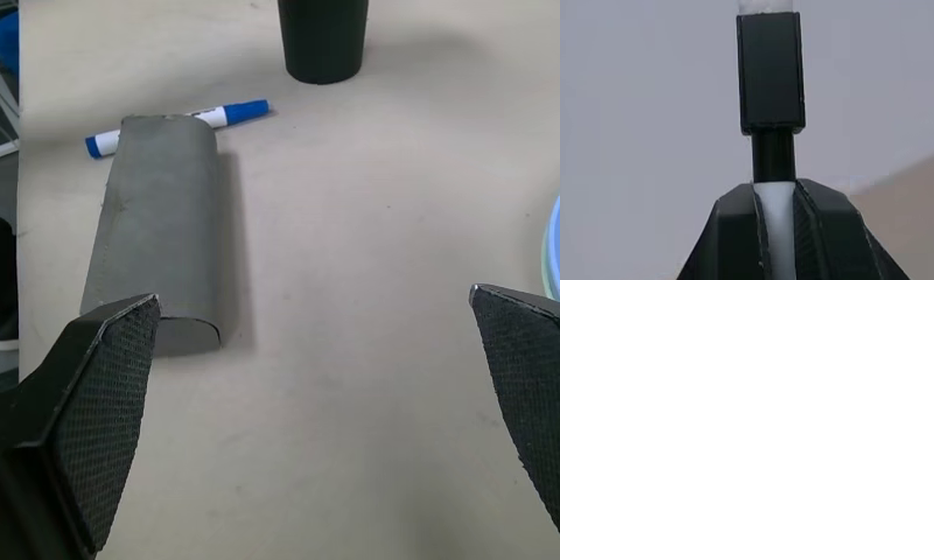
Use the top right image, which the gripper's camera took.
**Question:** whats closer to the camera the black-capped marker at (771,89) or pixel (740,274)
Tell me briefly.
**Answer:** Of the black-capped marker at (771,89) and pixel (740,274), the shallower in depth is pixel (740,274).

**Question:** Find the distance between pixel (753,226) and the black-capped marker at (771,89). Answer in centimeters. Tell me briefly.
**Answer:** The distance from pixel (753,226) to the black-capped marker at (771,89) is 3.8 centimeters.

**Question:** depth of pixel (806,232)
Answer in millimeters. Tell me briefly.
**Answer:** The estimated depth of pixel (806,232) from the camera is 78 millimeters.

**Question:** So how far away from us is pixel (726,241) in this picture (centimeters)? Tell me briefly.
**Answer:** Measured from the camera, pixel (726,241) is 6.9 centimeters away.

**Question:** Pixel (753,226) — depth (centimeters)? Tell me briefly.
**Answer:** The distance between the lens and pixel (753,226) is 7.2 centimeters.

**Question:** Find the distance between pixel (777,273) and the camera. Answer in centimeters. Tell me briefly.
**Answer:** In camera coordinates, pixel (777,273) has a depth of 8.9 centimeters.

